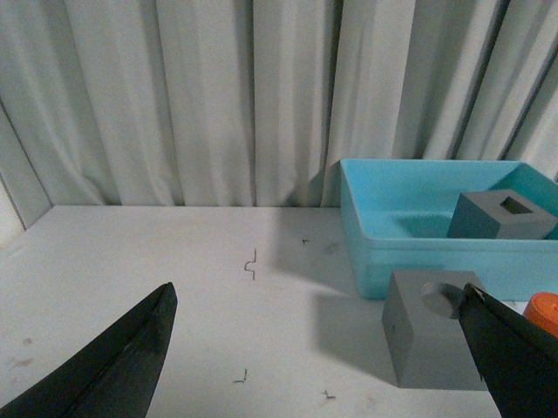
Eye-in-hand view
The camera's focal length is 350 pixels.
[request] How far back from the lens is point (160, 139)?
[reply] 58.3 centimeters
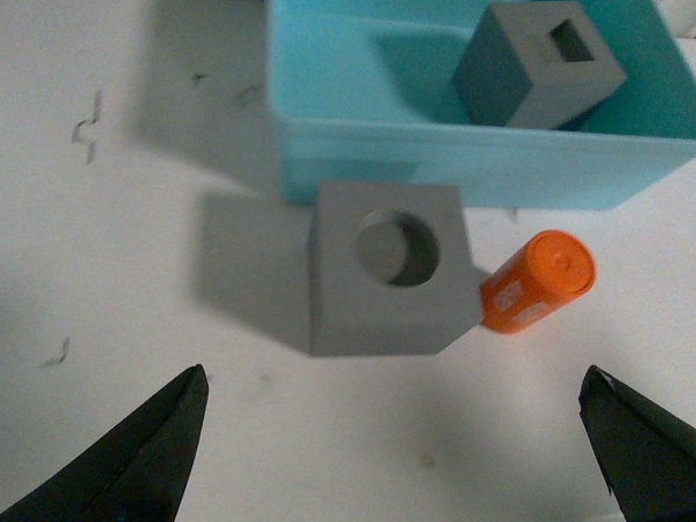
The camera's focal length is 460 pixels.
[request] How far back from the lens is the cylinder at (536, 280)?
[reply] 27.4 centimeters
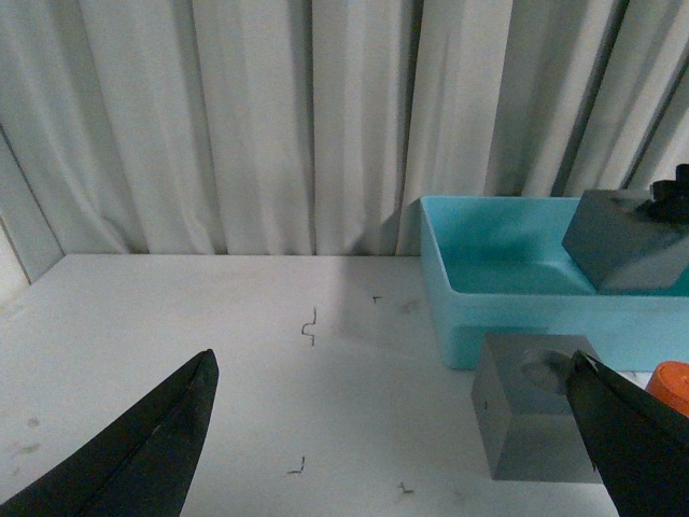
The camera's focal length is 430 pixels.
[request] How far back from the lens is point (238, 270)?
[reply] 62.7 centimeters
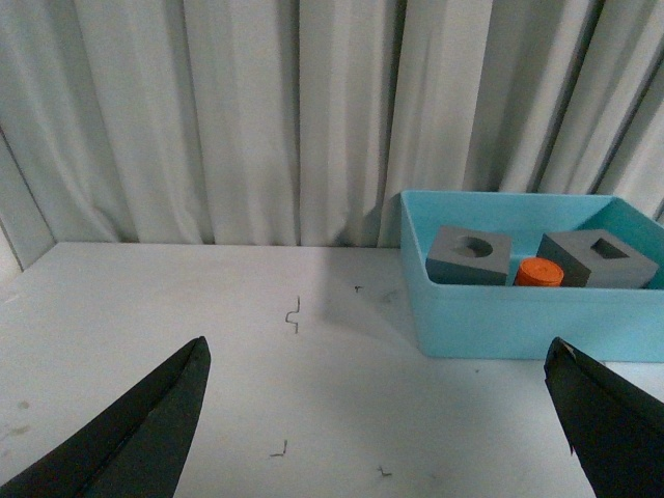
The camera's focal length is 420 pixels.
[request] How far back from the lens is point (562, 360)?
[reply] 9.4 centimeters
